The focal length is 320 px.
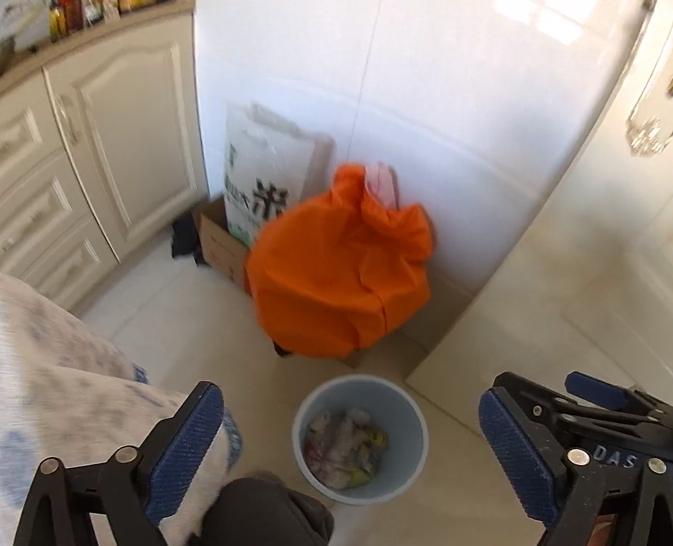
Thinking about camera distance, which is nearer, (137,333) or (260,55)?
(260,55)

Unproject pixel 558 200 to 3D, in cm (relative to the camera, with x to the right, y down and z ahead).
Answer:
(27.6, -9.7, 33.0)

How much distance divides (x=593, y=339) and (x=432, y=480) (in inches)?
21.92

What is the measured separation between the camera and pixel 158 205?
36.37 inches

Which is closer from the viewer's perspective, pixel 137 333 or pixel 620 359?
pixel 620 359

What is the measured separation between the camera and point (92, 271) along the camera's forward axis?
0.790 m

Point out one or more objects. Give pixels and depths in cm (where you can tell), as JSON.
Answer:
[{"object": "cream door", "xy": [659, 194]}, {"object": "pale blue waste bin", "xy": [416, 432], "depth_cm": 54.8}, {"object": "orange bag", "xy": [337, 286], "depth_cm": 60.1}, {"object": "patterned cloth", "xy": [11, 375]}]

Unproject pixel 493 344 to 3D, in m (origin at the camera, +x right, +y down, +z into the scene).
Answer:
(0.295, 0.131, 0.546)

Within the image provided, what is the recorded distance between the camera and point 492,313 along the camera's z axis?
1.673 ft

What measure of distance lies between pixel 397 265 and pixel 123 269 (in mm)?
888

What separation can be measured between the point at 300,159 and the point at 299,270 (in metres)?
0.227

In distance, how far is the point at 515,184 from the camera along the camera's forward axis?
477 mm

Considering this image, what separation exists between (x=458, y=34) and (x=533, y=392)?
0.495m

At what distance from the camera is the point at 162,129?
76.5cm

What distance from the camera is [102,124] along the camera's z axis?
58.6cm

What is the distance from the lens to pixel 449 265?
26.87 inches

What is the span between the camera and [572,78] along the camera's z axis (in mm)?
305

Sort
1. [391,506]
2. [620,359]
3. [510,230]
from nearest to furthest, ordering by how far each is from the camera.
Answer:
[620,359] → [510,230] → [391,506]
